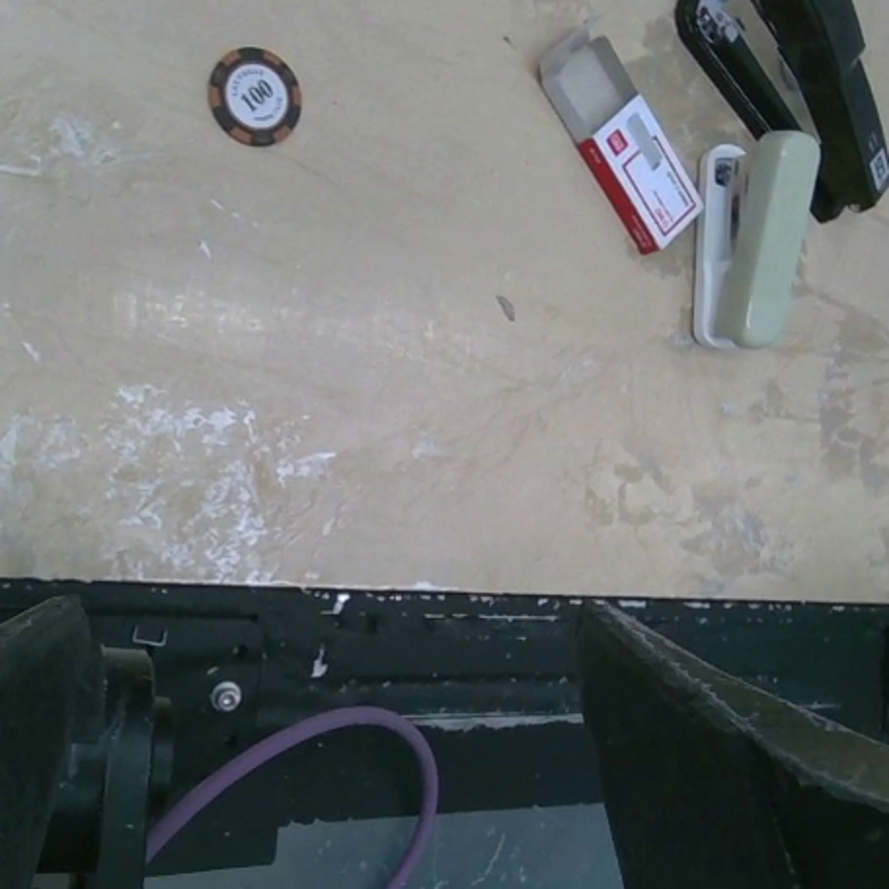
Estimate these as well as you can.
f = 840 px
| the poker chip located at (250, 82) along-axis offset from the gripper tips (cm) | 27.6 |
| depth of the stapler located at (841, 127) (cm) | 42.4 |
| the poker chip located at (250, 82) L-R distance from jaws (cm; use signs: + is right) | -4.4 |
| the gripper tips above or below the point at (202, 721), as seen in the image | above |
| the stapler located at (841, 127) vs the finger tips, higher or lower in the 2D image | higher |
